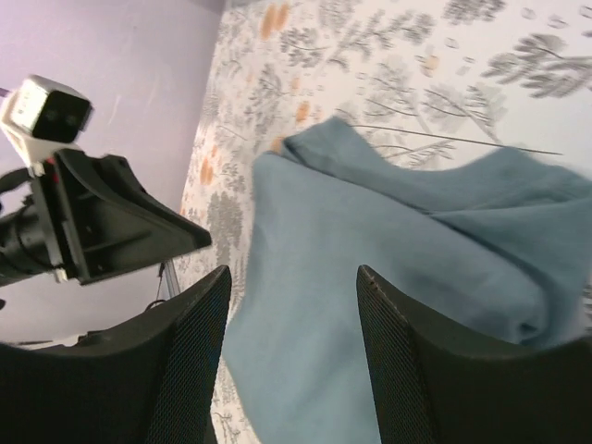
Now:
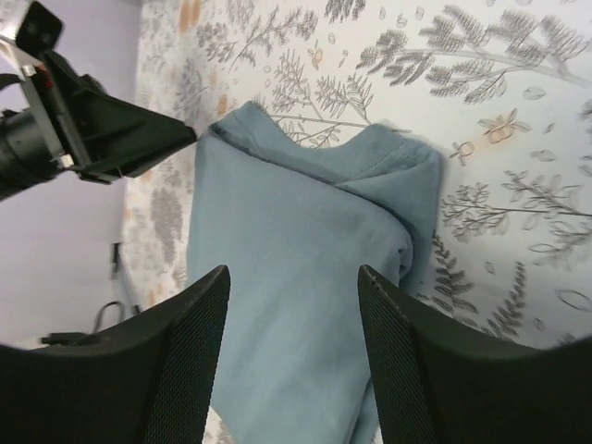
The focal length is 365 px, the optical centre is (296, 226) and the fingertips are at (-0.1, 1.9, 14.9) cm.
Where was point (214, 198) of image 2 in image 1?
[279, 215]
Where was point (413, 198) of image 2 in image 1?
[563, 239]
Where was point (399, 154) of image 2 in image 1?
[542, 184]
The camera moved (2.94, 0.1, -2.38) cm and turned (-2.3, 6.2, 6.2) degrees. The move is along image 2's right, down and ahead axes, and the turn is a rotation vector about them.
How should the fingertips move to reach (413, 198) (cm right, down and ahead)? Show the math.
In image 1: (563, 239)
Lens distortion: small
With the camera's turn undone = (563, 239) rotated by (2.3, -6.2, -6.2) degrees = (506, 199)
Disparity in x = 506 − 413 = 93 px
Pixels from centre = 506 − 296 = 210 px
Depth = (focal length × move right − pixels from centre × move ahead) ÷ disparity = (365 × 2.94 − 210 × (-2.38)) ÷ 93 = (1073.1 − (-499.8)) ÷ 93 = 1572.9 ÷ 93 = 16.9 cm
Right of the camera = (x − centre x) × depth ÷ focal length = (413 − 296) × 16.9 ÷ 365 = 5.4 cm
Down from the camera = (y − centre y) × depth ÷ focal length = (198 − 226) × 16.9 ÷ 365 = -1.3 cm
Offset = (right, down, depth) − fingertips = (5.4, -1.3, 16.9) − (-0.1, 1.9, 14.9) = (5.5, -3.2, 2.0) cm
Would closing now pinch that exact spot? no
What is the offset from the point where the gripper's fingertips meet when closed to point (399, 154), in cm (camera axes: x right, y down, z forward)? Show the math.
In image 1: (542, 184)
Lens distortion: small
With the camera's turn undone = (542, 184) rotated by (2.3, -6.2, -6.2) degrees = (483, 149)
Disparity in x = 483 − 399 = 84 px
Pixels from centre = 483 − 296 = 187 px
Depth = (focal length × move right − pixels from centre × move ahead) ÷ disparity = (365 × 2.94 − 187 × (-2.38)) ÷ 84 = (1073.1 − (-445.06)) ÷ 84 = 1518.16 ÷ 84 = 18.1 cm
Right of the camera = (x − centre x) × depth ÷ focal length = (399 − 296) × 18.1 ÷ 365 = 5.1 cm
Down from the camera = (y − centre y) × depth ÷ focal length = (154 − 226) × 18.1 ÷ 365 = -3.6 cm
Offset = (right, down, depth) − fingertips = (5.1, -3.6, 18.1) − (-0.1, 1.9, 14.9) = (5.2, -5.5, 3.2) cm
Would closing now pinch that exact spot? no
